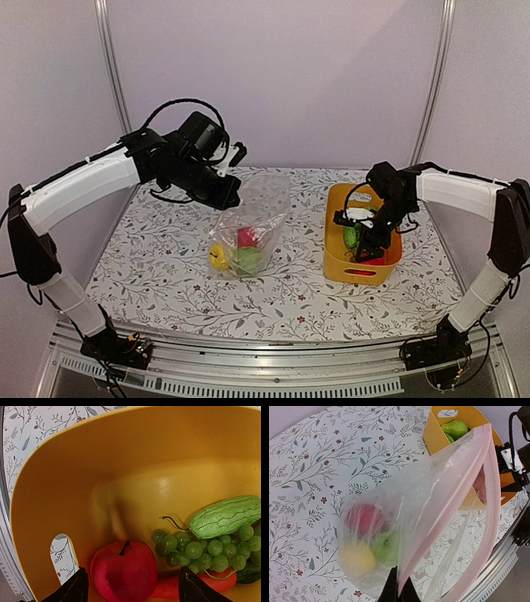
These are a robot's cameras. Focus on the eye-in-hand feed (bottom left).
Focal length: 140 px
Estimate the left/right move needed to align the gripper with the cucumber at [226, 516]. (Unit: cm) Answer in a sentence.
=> Laterally, the cucumber at [226, 516] lies away from the gripper tips by 10.2 centimeters right.
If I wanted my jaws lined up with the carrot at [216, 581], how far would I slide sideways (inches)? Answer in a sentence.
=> To be in line with the carrot at [216, 581], the fingertips should slide 4.2 inches right.
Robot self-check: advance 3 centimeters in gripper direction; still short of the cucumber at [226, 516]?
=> Yes.
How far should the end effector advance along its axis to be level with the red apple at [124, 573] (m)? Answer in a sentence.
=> Only counting the approach direction, the red apple at [124, 573] is forward of the fingertip plane by 0.013 meters.
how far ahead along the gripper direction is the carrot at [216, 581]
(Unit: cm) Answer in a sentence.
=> The gripper's remaining advance to be level with the carrot at [216, 581] is 1.7 centimeters.
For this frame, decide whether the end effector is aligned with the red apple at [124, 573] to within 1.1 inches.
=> Yes.
